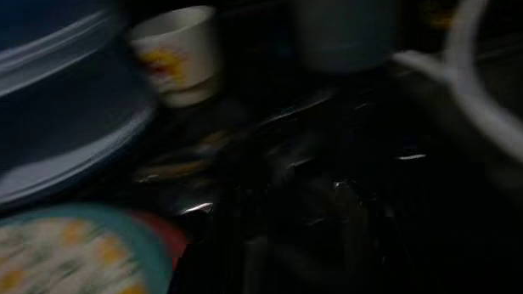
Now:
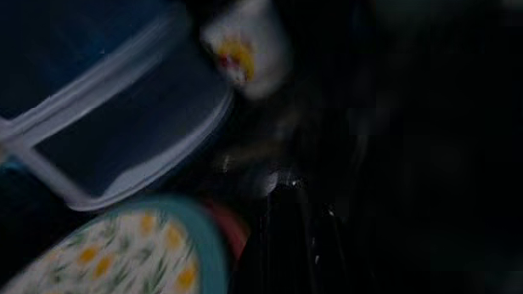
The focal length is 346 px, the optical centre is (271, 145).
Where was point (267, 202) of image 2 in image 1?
on the gripper
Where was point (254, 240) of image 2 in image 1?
on the gripper
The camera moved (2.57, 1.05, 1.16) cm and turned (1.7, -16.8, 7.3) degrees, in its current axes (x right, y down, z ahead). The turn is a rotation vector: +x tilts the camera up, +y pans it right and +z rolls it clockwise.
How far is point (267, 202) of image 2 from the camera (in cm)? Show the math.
In image 1: it moves with the camera, so can't triangulate
Depth ≈ 9.5 cm
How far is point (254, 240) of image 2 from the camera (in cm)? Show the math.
In image 1: it moves with the camera, so can't triangulate
Depth ≈ 8.4 cm
